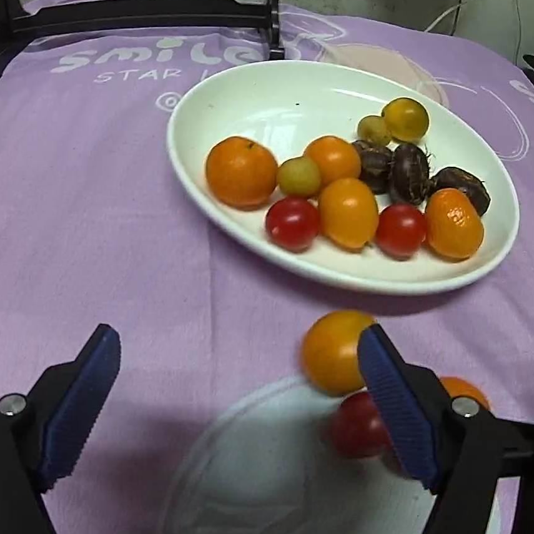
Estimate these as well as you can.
(1) Once the picture is given a quarter turn to the right, is the yellow-orange tomato at (346, 204) positioned lower or higher than the big orange at (242, 170)?
Solution: lower
(2) Suppose the picture is mirrored left-to-right. Is the yellow-orange tomato at (346, 204) then to the right or left of the big orange at (242, 170)?
Solution: left
